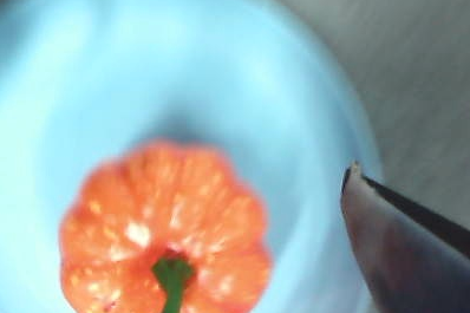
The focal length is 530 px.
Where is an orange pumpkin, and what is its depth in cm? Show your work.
Location: (163, 260)
Edges: (61, 249), (263, 245)
Span in pixels = √((263 − 61)² + (249 − 245)²) = 202 px
True span ≈ 7.1 cm
Distance from the camera = focal length × true span ÷ span in pixels = 530 × 7.1 ÷ 202 = 18.6 cm
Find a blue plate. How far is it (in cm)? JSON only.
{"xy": [126, 70], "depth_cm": 25.4}
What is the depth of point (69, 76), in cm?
25.3
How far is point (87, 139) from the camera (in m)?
0.249
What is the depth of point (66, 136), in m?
0.249
